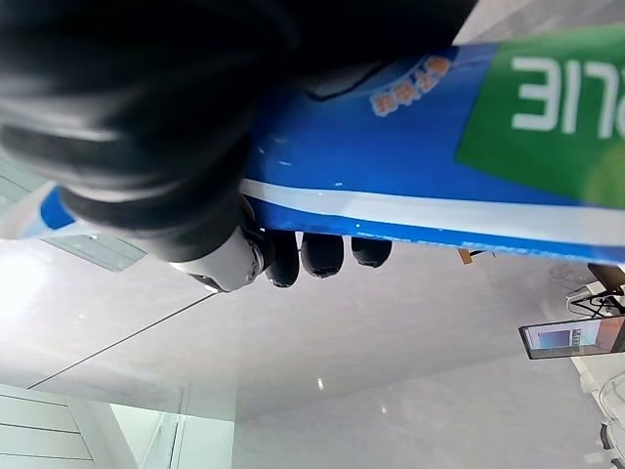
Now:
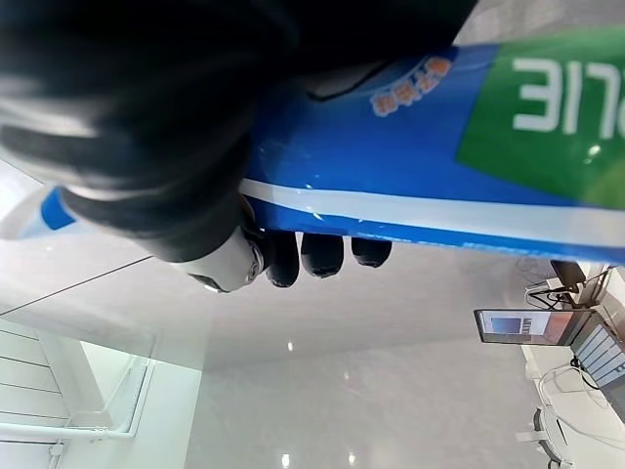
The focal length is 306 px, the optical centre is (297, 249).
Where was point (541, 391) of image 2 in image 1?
[602, 404]
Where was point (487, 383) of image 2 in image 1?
[542, 403]
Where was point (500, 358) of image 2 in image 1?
[550, 373]
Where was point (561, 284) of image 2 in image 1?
[603, 288]
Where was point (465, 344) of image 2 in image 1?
[511, 363]
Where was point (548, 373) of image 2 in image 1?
[607, 384]
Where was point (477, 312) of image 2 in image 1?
[522, 329]
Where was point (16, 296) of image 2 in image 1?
[46, 365]
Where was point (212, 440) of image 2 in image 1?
out of view
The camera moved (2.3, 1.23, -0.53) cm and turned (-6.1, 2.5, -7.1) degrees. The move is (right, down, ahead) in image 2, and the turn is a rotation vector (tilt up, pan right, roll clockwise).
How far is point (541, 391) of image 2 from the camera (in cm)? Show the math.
Same point in image 1: (602, 404)
Lens distortion: small
Corrected for the turn = (602, 404) rotated by (6.1, -2.5, 7.1) degrees = (545, 392)
Shift in x = 545 - 541 = 4 px, too small to triangulate
Depth ≈ 94.3 cm
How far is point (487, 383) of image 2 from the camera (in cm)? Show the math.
Same point in image 1: (542, 403)
Lens distortion: small
Corrected for the turn = (542, 403) rotated by (6.1, -2.5, 7.1) degrees = (493, 386)
Shift in x = 493 - 487 = 6 px, too small to triangulate
Depth ≈ 114.1 cm
